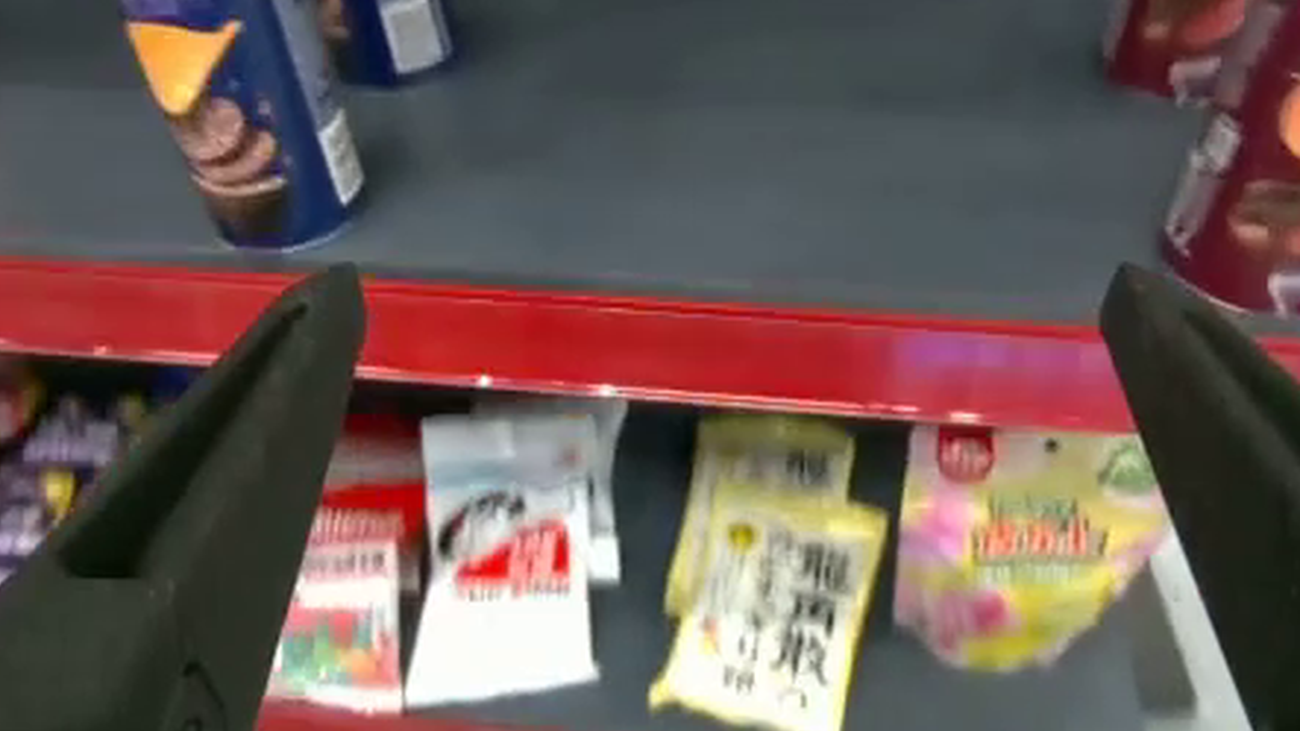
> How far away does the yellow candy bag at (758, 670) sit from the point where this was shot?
68.0 cm
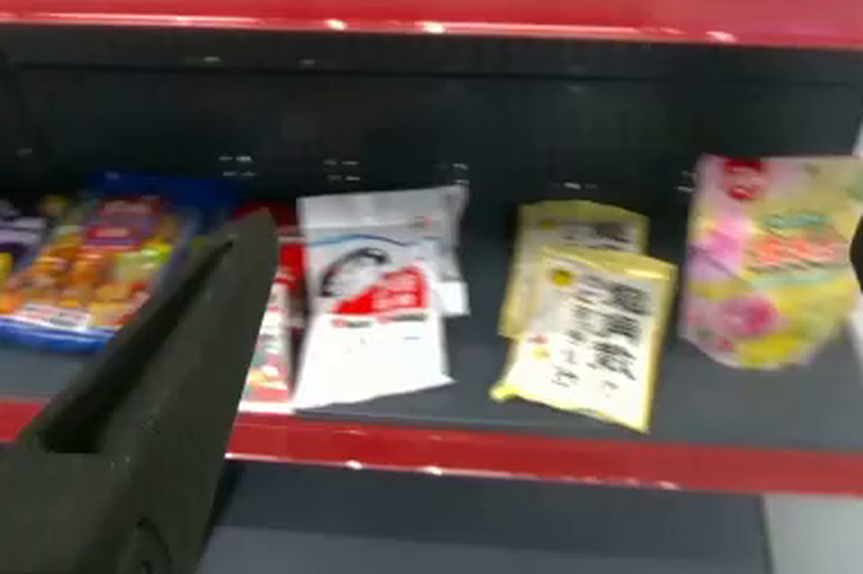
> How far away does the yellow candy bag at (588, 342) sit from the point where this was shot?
69.3 cm
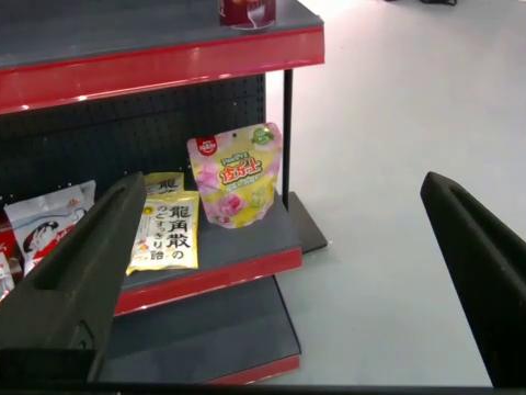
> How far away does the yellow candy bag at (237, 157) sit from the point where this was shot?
65.9 cm
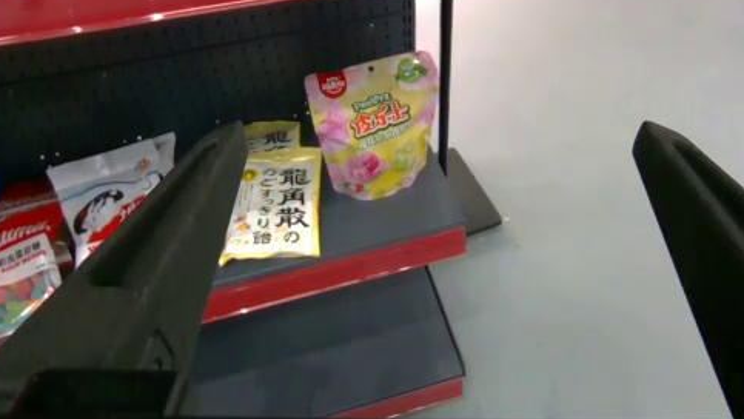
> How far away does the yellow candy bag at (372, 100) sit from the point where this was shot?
65.8 cm
